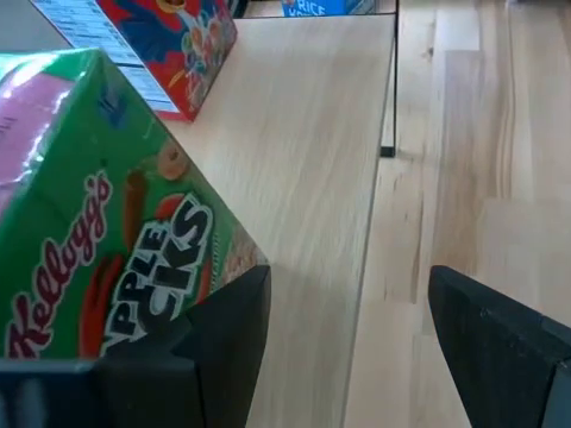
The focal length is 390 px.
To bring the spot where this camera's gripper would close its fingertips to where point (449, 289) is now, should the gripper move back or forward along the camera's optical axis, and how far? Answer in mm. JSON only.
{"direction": "back", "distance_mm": 20}

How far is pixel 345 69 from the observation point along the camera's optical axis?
0.215m

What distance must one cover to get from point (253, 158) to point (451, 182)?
203 millimetres

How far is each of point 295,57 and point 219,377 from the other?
20.1 cm

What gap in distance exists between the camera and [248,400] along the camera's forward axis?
86 mm

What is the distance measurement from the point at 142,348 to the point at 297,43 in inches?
8.35

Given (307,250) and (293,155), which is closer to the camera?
(307,250)

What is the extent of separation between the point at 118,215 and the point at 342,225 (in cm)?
11.2

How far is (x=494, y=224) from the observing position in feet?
0.988

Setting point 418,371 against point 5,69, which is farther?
point 418,371

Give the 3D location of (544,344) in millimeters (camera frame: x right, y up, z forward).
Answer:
(43, -21, 59)

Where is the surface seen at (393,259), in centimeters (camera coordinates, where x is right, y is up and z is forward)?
(8.9, -3.8, 31.1)

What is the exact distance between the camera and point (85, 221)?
7.2 centimetres

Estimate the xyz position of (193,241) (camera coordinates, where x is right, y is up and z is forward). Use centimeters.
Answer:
(-2.5, -0.8, 10.9)

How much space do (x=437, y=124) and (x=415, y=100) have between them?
0.036 metres

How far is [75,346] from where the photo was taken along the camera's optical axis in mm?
72

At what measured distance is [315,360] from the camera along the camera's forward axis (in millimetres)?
153

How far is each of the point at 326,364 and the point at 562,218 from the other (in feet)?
0.832

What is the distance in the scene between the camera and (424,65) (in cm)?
38.9

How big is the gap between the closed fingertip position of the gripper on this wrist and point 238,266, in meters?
0.050

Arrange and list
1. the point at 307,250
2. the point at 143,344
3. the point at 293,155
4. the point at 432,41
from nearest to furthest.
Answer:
the point at 143,344 < the point at 307,250 < the point at 293,155 < the point at 432,41

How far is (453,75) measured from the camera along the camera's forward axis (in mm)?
374

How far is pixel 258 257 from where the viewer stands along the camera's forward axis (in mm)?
167

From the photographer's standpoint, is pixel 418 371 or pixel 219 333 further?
pixel 418 371

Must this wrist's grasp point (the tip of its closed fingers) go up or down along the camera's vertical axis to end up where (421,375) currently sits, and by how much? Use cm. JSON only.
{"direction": "down", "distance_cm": 9.7}

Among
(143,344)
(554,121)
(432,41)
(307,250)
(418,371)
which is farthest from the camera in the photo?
(432,41)

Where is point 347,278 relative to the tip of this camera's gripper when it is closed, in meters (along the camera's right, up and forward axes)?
(0.007, -0.008, 0.056)
